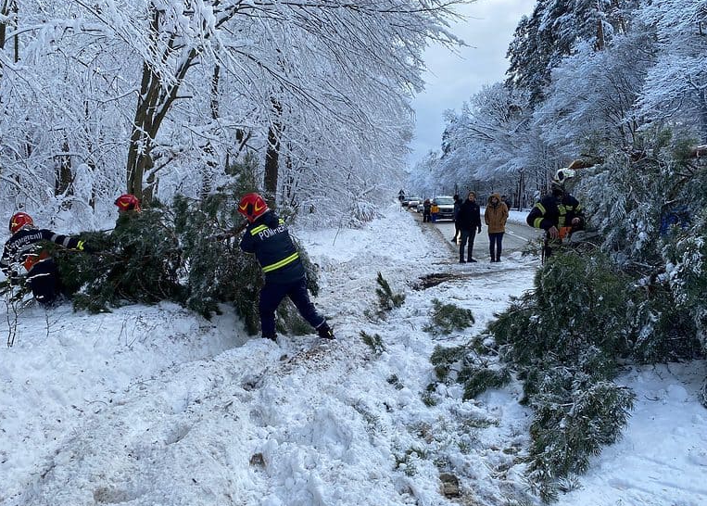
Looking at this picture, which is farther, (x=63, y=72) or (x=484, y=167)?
(x=484, y=167)

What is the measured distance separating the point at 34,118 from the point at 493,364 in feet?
27.8

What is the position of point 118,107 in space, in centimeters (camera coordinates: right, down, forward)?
(-359, -221, 646)

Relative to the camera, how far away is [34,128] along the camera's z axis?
9263 millimetres

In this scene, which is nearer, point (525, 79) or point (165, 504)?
point (165, 504)

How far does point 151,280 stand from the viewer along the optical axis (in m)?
4.90

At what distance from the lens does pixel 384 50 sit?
592 cm

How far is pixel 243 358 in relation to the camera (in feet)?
13.4

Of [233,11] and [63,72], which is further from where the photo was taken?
[63,72]

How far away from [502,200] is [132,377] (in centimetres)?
888

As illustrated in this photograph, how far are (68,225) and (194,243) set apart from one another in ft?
21.4

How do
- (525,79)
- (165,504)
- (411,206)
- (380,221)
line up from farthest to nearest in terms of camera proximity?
(411,206)
(525,79)
(380,221)
(165,504)

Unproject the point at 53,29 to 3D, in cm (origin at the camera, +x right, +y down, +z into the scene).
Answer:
(-265, -198, 375)

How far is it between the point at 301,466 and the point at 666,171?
13.4 ft

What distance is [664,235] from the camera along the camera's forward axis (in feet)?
12.5

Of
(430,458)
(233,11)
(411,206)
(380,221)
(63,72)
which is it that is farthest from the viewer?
(411,206)

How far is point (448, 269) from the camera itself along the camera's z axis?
9.14 meters

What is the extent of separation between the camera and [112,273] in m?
4.91

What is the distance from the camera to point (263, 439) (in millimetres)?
2913

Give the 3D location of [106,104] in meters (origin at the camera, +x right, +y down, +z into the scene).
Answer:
(-3.77, -2.26, 6.45)

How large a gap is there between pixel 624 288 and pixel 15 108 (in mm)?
8486

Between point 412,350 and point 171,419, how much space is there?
2478mm

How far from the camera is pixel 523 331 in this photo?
3853 millimetres
